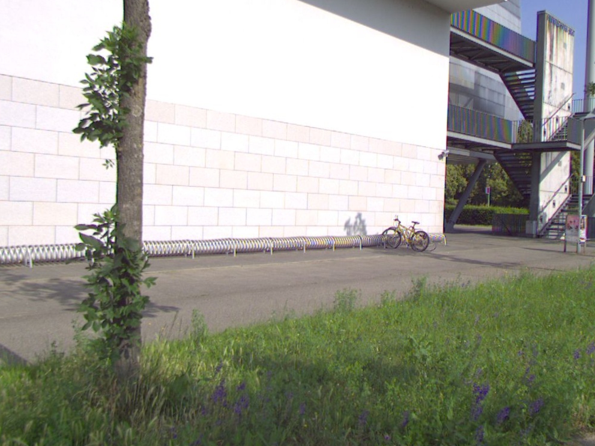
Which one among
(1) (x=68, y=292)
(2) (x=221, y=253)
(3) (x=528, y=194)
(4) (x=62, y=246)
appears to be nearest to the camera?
(1) (x=68, y=292)

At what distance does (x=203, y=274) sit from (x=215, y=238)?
11.9ft

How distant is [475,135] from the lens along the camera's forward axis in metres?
25.1

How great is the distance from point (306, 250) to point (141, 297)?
324 inches

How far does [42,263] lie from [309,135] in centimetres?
834

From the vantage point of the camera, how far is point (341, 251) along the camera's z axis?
16.3 metres

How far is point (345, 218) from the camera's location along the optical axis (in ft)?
60.5

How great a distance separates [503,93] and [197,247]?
83.0ft

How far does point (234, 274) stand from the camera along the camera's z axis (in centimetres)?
1099

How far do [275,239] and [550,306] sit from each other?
9.43m

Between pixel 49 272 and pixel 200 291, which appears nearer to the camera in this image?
pixel 200 291

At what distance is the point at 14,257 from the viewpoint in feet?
35.8

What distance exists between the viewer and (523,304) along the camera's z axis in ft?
25.0

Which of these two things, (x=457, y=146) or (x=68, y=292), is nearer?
(x=68, y=292)

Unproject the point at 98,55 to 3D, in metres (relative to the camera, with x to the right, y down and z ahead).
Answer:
(-1.17, -0.95, 3.47)

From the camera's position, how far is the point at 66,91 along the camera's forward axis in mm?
12025

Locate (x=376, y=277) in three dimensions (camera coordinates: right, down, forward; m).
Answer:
(1.48, 1.00, 11.29)

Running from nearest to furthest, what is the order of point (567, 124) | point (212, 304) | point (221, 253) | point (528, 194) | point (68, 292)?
point (212, 304)
point (68, 292)
point (221, 253)
point (567, 124)
point (528, 194)

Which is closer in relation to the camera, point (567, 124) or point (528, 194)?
point (567, 124)

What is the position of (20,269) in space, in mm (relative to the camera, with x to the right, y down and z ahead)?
(-5018, 800, 10722)

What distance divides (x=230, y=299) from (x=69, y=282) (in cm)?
285

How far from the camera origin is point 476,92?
31.3 m

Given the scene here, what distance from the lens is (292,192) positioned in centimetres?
1671
